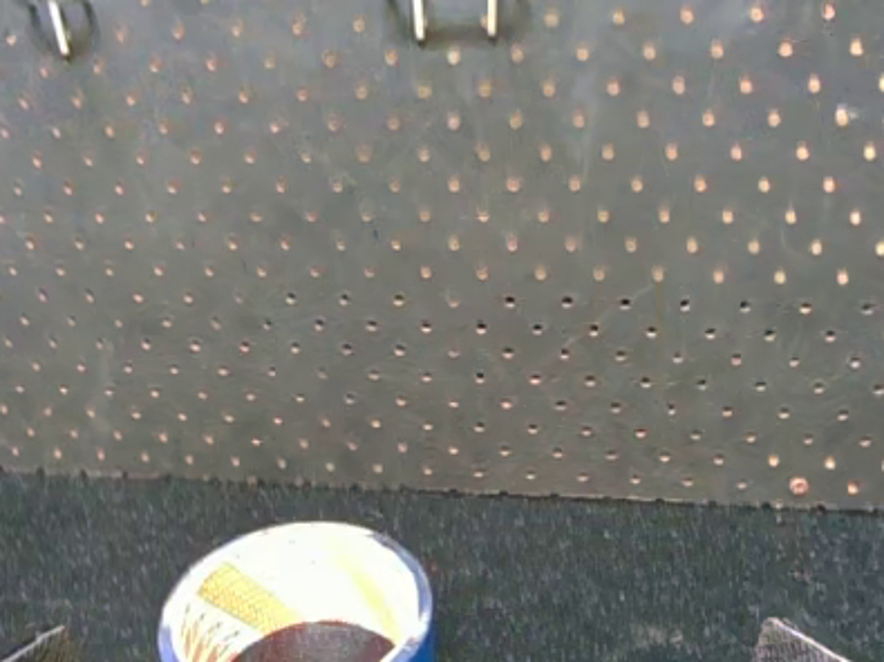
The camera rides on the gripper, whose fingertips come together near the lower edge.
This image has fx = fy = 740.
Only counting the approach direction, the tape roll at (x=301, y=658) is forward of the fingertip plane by 13.5 centimetres.
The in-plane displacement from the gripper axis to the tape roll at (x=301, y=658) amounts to 4.8 centimetres to the left and 15.1 centimetres down.
